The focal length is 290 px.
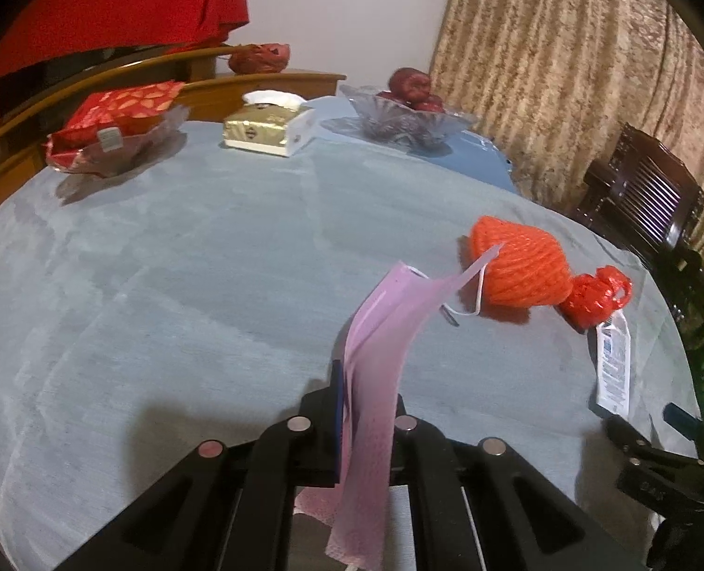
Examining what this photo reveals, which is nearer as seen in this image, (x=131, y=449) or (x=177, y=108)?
(x=131, y=449)

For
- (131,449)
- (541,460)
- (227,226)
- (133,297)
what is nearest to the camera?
(131,449)

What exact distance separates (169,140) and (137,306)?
390 mm

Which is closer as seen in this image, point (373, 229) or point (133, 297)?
point (133, 297)

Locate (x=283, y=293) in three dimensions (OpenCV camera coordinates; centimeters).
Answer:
(-4.5, 0.5, 18.3)

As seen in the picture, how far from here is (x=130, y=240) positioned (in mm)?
197

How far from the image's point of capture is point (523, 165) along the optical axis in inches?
65.37

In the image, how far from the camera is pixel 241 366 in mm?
142

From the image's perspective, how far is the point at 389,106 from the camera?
39.6 centimetres

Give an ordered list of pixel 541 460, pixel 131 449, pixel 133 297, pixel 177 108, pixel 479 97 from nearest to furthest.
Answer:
pixel 131 449
pixel 541 460
pixel 133 297
pixel 177 108
pixel 479 97

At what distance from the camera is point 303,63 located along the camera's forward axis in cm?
124.5

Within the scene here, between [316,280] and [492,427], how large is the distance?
0.484 feet

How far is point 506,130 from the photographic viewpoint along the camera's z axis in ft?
5.326

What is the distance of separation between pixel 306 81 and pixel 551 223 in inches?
44.42

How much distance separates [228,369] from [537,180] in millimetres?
2183

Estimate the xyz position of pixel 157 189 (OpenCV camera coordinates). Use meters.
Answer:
(-0.224, -0.113, 0.262)

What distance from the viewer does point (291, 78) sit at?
3.047 feet

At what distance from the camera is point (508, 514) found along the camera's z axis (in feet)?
0.129

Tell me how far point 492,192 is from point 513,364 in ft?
0.829

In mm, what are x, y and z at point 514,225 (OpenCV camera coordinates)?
(143, -54, 220)

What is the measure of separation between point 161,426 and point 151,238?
166 mm

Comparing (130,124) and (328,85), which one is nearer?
(130,124)

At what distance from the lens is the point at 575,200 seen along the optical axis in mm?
1458
